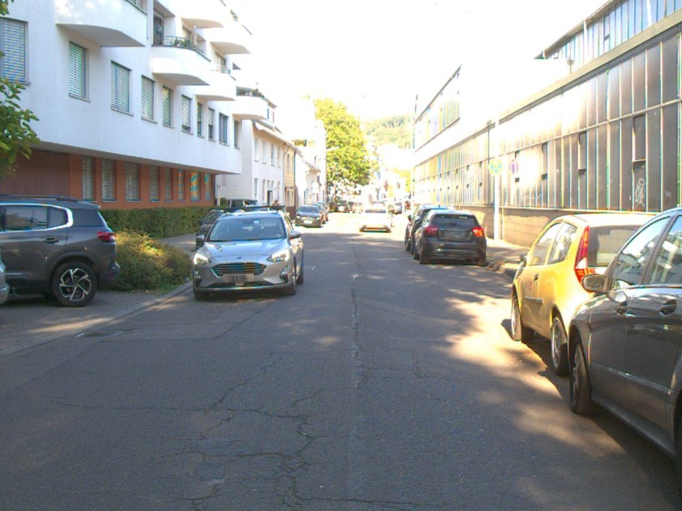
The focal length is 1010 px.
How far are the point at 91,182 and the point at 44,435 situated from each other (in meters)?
30.2

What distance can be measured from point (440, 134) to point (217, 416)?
58.6m

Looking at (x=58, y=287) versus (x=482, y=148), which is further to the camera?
(x=482, y=148)

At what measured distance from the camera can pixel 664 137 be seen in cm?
1874

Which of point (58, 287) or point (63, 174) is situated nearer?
point (58, 287)

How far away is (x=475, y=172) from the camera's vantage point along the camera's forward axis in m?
47.6

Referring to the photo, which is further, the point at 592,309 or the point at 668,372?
the point at 592,309

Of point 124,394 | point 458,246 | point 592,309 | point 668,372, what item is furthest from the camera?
point 458,246

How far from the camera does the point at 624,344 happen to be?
6.66 m

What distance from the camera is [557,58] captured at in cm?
5220

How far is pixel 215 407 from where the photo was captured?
798 centimetres

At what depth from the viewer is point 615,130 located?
22.4 m

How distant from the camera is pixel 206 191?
187 ft

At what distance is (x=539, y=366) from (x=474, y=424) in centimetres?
281

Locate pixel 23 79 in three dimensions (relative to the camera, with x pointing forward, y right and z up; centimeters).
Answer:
(2616, -832, 439)

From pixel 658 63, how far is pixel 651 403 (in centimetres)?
1452

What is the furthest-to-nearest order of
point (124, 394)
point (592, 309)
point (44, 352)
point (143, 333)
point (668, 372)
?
point (143, 333) → point (44, 352) → point (124, 394) → point (592, 309) → point (668, 372)

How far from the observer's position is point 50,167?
105 ft

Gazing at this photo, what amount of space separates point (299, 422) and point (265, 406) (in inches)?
24.9

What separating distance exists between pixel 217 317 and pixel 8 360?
14.2 feet

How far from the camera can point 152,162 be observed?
4069 centimetres

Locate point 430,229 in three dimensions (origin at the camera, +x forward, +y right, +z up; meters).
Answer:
(26.72, 2.37, 0.67)

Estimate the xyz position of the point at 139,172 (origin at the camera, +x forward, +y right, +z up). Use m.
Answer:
(42.87, -8.64, 3.37)
